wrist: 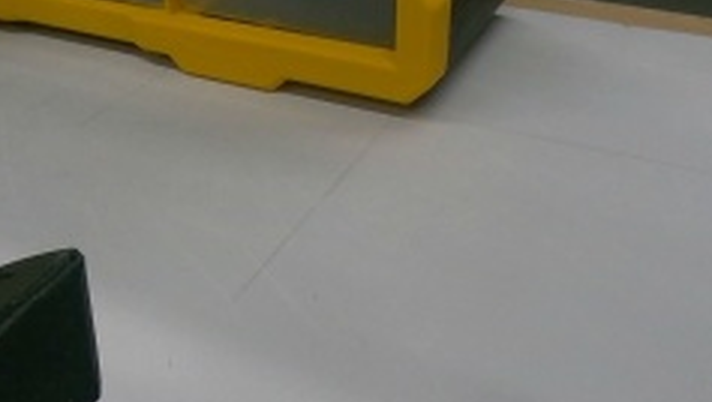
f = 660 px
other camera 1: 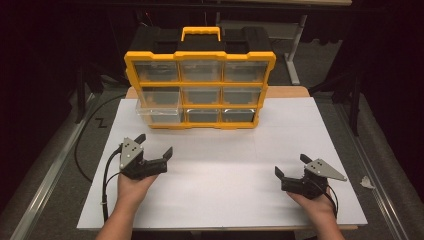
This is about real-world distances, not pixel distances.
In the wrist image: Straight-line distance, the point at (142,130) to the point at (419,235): 13.3cm.
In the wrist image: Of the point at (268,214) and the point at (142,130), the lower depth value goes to the point at (268,214).
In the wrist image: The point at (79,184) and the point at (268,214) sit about 7.6cm from each other.
